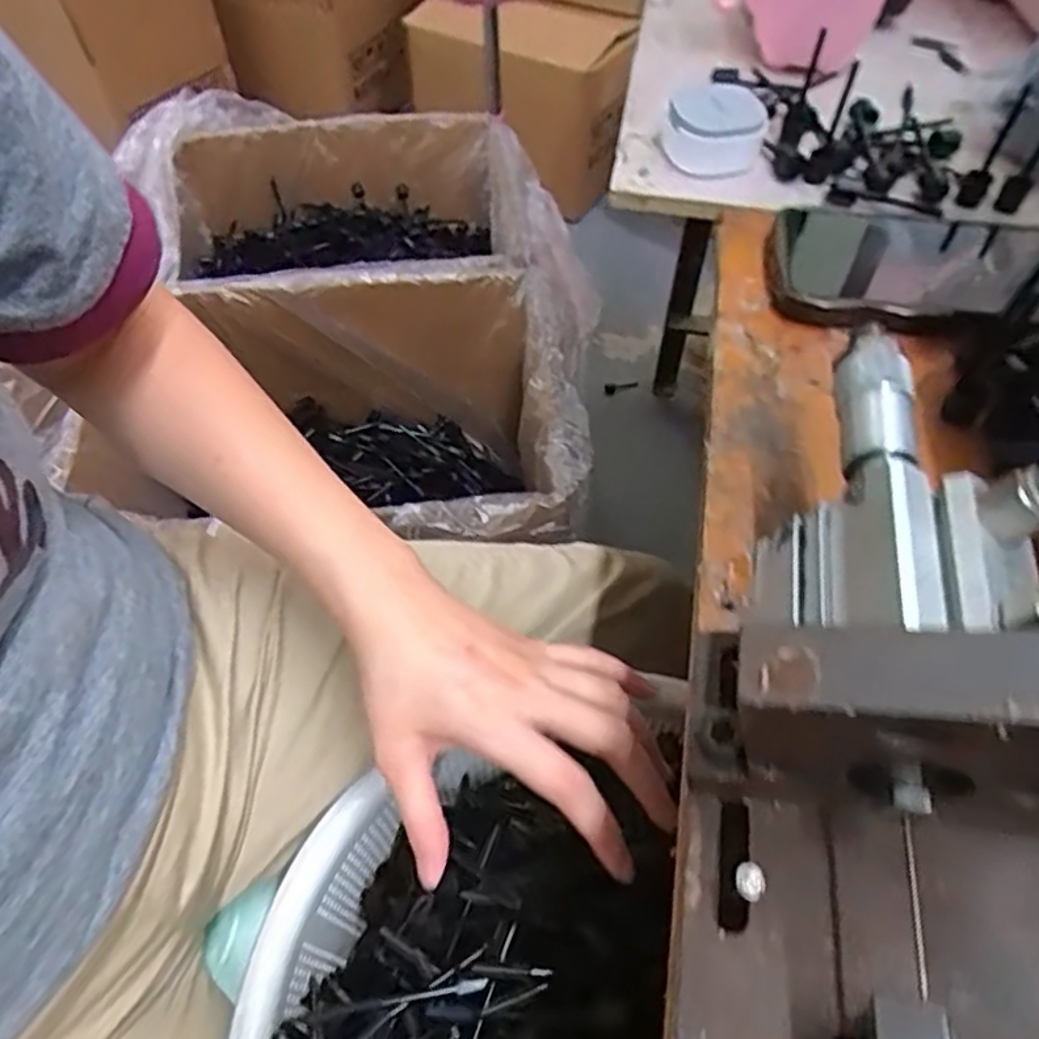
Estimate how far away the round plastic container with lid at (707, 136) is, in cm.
44.1
